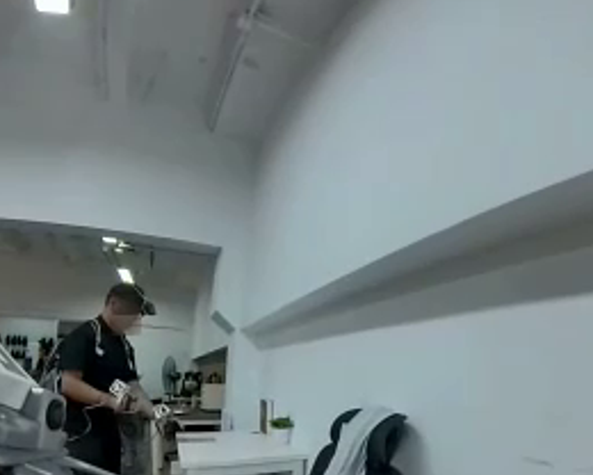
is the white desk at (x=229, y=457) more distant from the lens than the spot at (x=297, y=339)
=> No
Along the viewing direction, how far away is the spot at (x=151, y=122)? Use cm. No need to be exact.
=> Approximately 345 cm
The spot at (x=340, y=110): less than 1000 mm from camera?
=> No
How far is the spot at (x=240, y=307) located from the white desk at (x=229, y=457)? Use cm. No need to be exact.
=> Approximately 152 cm
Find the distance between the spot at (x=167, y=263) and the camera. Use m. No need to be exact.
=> Approximately 6.56 m
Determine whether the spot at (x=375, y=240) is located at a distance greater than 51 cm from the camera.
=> Yes
